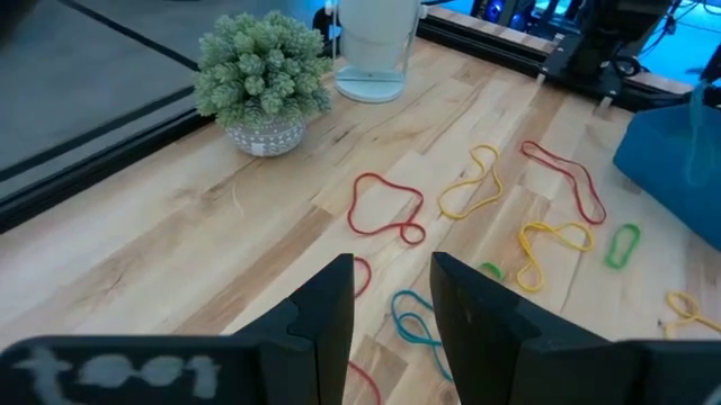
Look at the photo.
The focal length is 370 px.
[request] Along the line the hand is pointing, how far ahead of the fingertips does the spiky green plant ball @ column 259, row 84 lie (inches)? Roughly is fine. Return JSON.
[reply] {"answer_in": 10}
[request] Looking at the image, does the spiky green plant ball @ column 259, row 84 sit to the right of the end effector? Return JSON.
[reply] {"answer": false}
